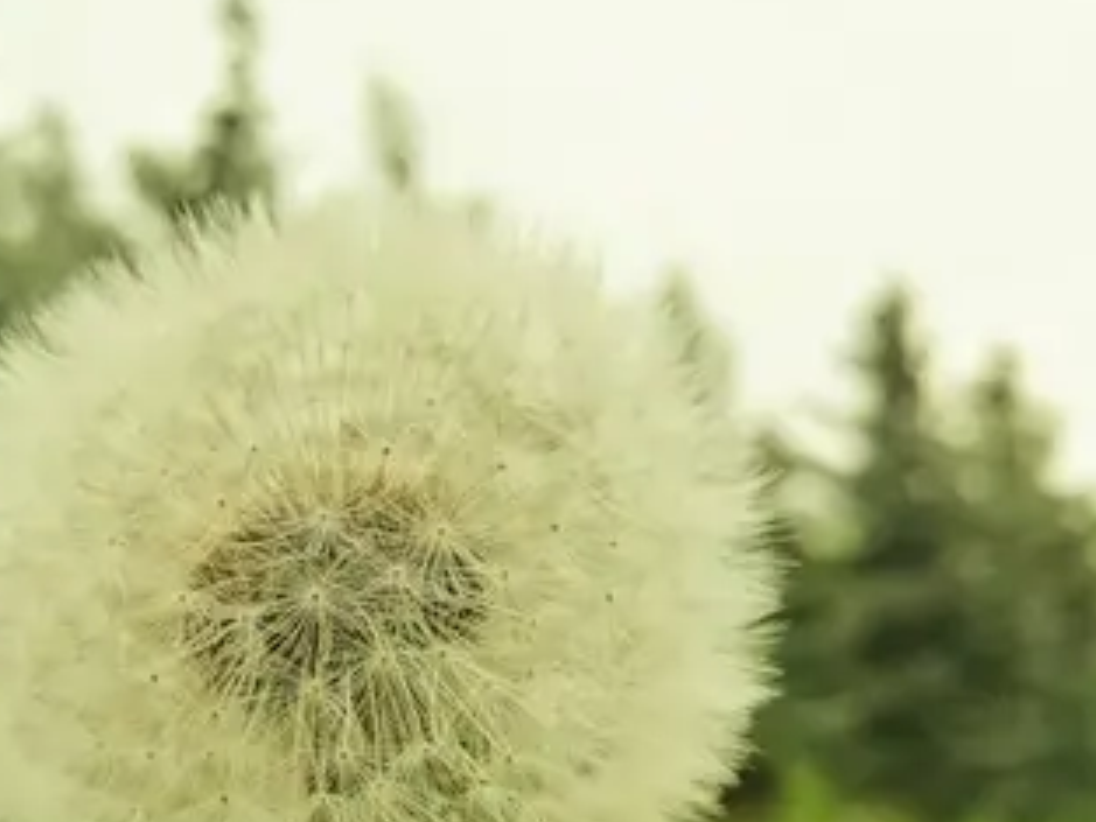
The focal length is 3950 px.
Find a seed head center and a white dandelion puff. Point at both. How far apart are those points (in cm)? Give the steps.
Seed head center: at (330, 599), depth ~ 22.1 cm
White dandelion puff: at (330, 592), depth ~ 22.1 cm
Gap across the image ~ 0.0 cm
Depth gap = 22.1 - 22.1 = 0.0 cm
Straight-line distance = sqrt(gap across the image**2 + depth gap**2) = sqrt(0.0**2 + 0.0**2) = 0.0 cm
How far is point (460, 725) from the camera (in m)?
0.226
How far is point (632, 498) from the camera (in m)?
0.233
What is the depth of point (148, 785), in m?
0.226
